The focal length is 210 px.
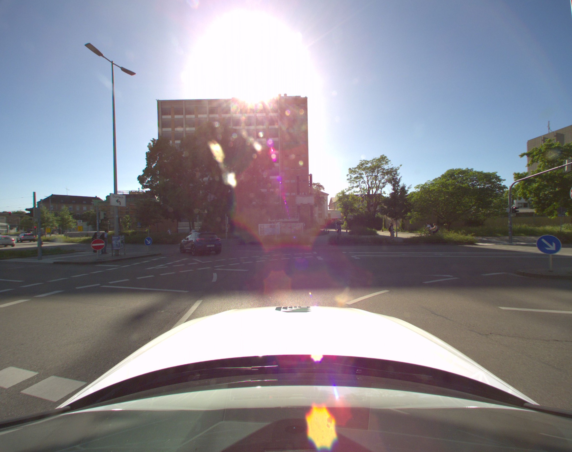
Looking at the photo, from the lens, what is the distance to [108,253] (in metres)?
16.6

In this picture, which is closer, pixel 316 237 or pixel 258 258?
pixel 258 258

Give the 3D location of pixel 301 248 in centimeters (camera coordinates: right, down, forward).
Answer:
(97, 195, 1813)

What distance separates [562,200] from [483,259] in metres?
29.0

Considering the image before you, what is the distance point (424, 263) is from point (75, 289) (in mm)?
12095

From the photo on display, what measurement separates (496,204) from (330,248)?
2271cm

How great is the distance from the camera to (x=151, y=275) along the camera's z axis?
7.62 meters

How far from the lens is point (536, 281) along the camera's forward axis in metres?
5.86

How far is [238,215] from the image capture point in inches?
1374

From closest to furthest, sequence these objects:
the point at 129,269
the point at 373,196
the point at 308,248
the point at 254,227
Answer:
1. the point at 129,269
2. the point at 308,248
3. the point at 254,227
4. the point at 373,196

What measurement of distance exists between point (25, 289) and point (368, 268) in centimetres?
1063

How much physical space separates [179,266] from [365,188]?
50.5m

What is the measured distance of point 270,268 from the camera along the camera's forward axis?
8.54 metres

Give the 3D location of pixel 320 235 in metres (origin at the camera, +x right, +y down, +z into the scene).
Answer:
(4.69, 1.56, 32.35)

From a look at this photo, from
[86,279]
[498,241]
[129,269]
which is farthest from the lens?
[498,241]

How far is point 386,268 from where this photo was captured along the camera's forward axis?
822 cm

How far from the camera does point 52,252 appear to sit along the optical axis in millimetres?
16836

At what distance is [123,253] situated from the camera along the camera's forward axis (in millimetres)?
14776

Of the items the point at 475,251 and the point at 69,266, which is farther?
the point at 475,251

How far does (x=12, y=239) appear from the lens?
27618mm

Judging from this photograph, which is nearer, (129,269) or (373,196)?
(129,269)

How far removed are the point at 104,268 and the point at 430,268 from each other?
1378cm

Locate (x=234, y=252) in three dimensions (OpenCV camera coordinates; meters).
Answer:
(-3.91, 1.95, 15.11)
